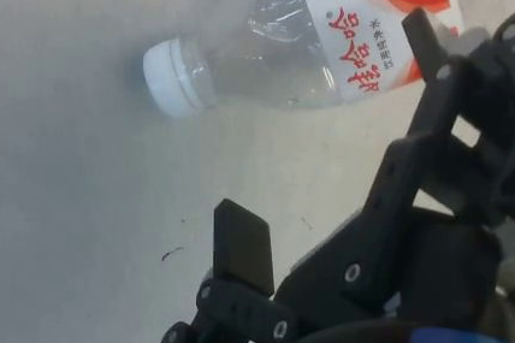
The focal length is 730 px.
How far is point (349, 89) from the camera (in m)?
0.280
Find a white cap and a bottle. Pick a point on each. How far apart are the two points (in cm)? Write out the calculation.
White cap: pixel (167, 75), depth ≈ 29.2 cm
Bottle: pixel (306, 35), depth ≈ 26.7 cm
Gap in the image plane ≈ 5.4 cm
Depth gap = 29.2 − 26.7 = 2.5 cm
Distance = √(gap in the image plane² + depth gap²) = √(5.4² + 2.5²) = 6.0 cm
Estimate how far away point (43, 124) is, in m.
0.354
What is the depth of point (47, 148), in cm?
36.4
